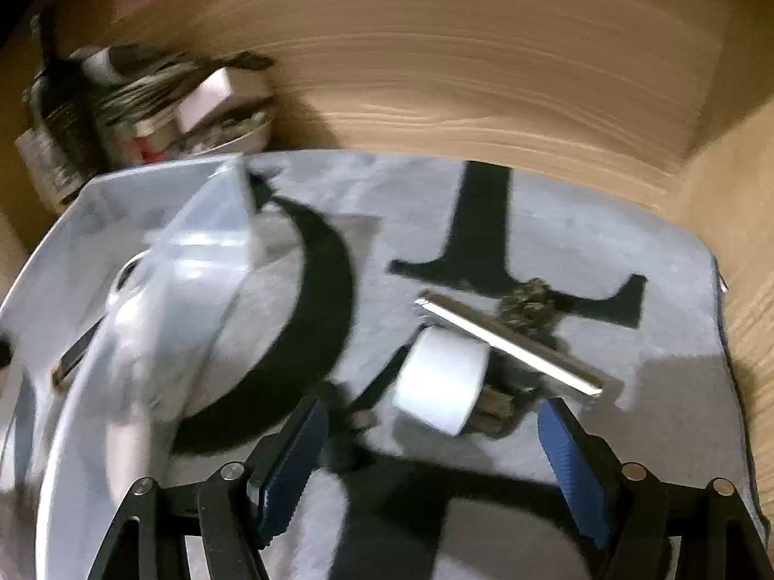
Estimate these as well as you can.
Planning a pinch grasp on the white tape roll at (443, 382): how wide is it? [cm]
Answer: 3.2 centimetres
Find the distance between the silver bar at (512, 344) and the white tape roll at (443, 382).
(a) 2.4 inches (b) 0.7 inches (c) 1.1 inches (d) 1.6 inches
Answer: d
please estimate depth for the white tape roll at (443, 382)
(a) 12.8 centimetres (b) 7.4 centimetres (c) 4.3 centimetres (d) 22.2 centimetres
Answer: a
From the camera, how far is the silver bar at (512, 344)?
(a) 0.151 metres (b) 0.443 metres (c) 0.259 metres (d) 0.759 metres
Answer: a
